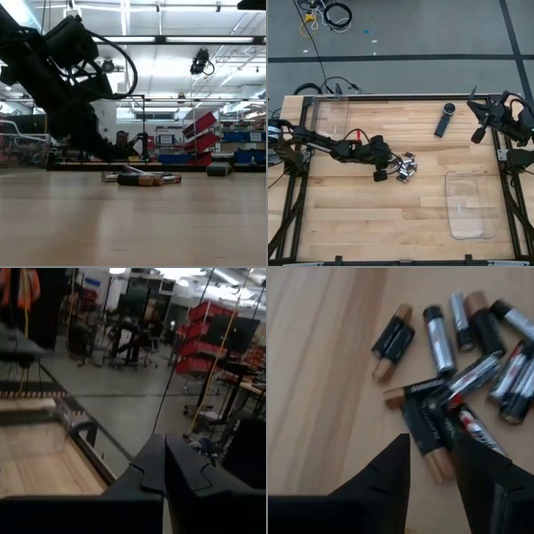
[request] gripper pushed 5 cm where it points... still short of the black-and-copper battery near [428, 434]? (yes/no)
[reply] no
